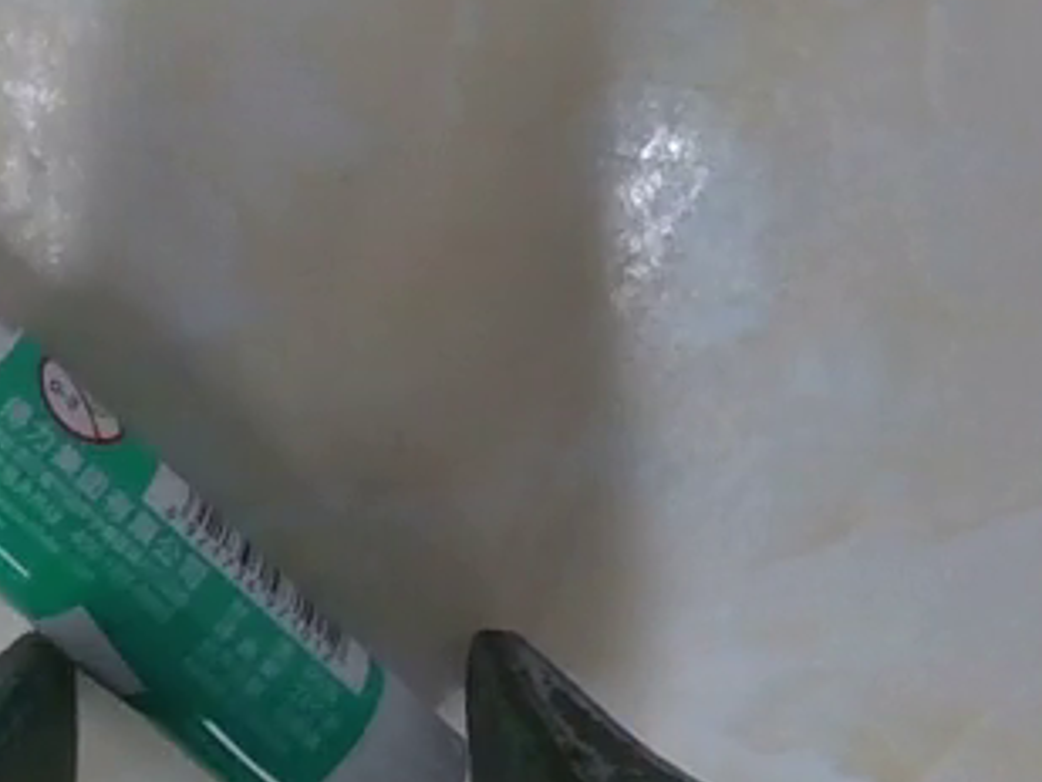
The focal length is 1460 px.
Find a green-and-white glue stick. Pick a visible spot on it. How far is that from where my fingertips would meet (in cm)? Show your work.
Where the fingertips would meet: at (272, 657), depth ≈ 14.9 cm
Green-and-white glue stick: at (112, 547), depth ≈ 12.8 cm
Ahead = object depth − fingertip depth = 12.8 − 14.9 = -2.1 cm
Right of the fingertips ≈ -1.3 cm
Down from the fingertips ≈ -1.2 cm
Straight-line distance = √(ahead² + right² + down²) = √((-2.1)² + (-1.3)² + (-1.2)²) = 2.7 cm
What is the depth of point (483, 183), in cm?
13.4
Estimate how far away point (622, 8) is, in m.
0.128
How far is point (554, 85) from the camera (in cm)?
13.0
